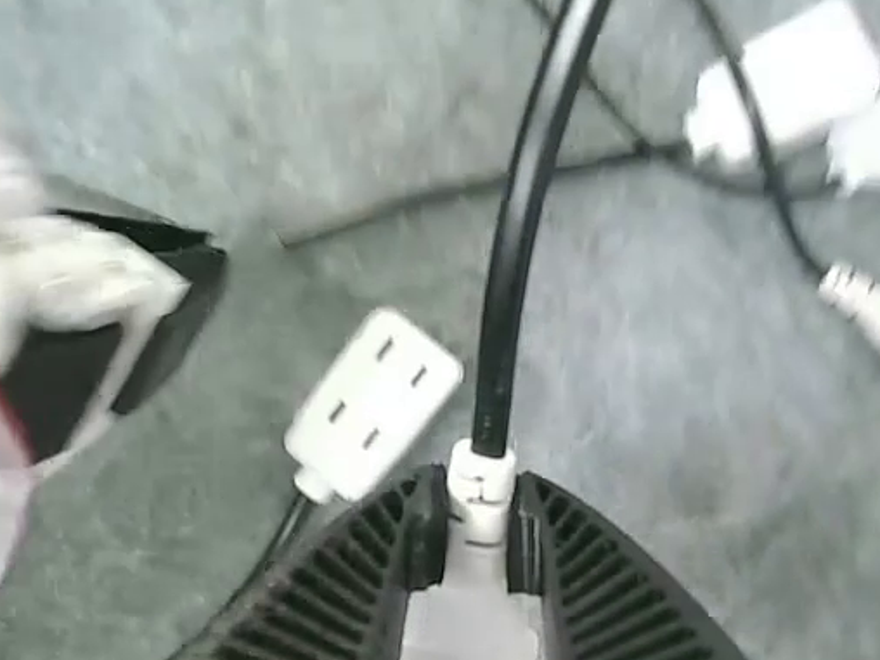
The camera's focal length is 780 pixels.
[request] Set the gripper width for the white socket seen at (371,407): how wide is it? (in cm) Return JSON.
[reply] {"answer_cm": 3.0}
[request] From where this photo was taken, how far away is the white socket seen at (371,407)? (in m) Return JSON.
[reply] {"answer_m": 0.218}
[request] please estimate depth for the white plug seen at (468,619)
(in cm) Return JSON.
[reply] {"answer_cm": 13.4}
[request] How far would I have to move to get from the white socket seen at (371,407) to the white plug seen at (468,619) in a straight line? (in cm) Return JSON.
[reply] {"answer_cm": 9.6}
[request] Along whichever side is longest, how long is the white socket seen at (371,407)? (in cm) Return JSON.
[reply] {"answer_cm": 5.9}
